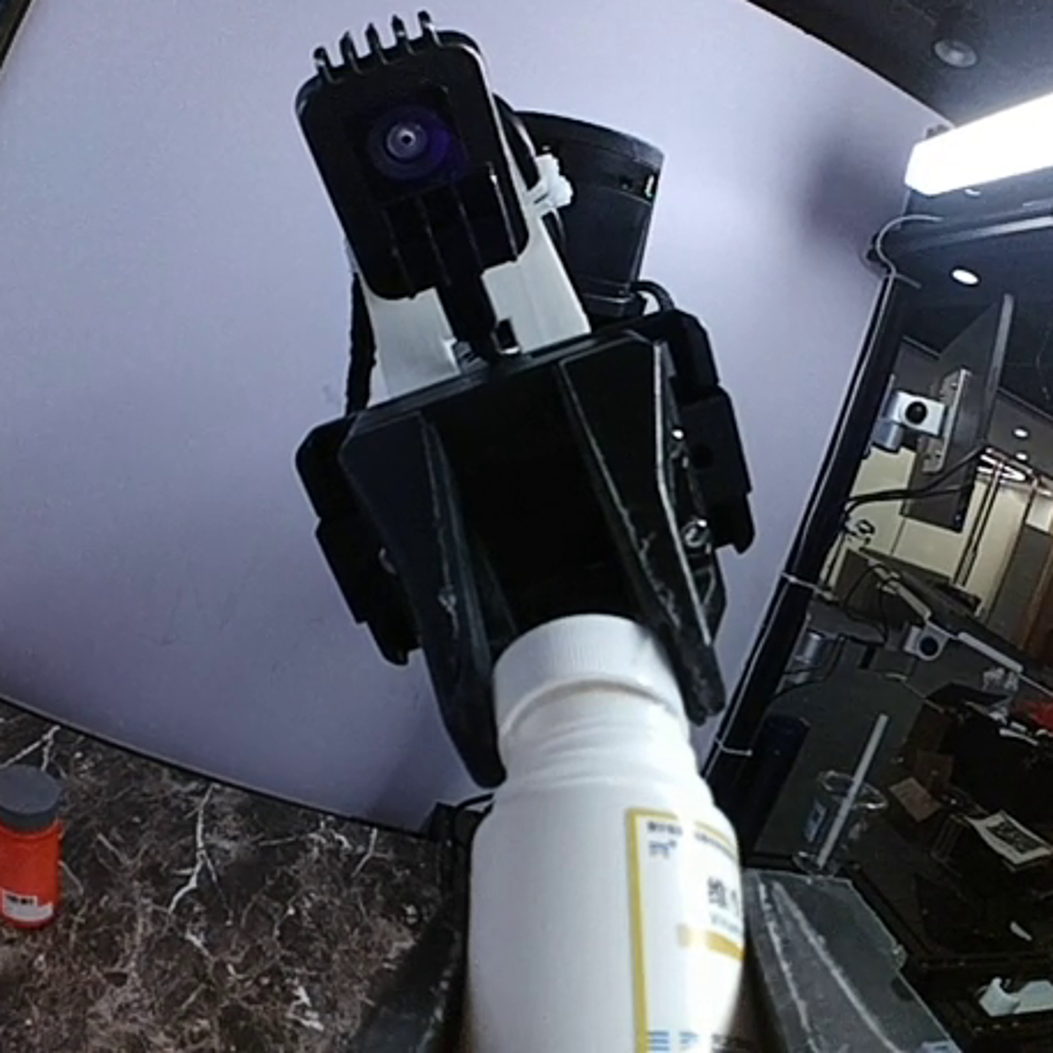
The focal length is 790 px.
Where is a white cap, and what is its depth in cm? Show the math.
Position in the image: (573, 650)
Opposite edges: (494, 680), (667, 662)
Span in the image = √((667 - 494)² + (680 - 662)²) = 174 px
Real span ≈ 2.4 cm
Depth = focal length × real span / span in the image = 790 × 2.4 / 174 = 10.9 cm
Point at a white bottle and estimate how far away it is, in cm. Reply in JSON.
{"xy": [603, 920], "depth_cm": 7.1}
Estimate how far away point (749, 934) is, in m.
0.079
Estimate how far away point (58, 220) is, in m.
0.634
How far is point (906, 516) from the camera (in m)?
0.828
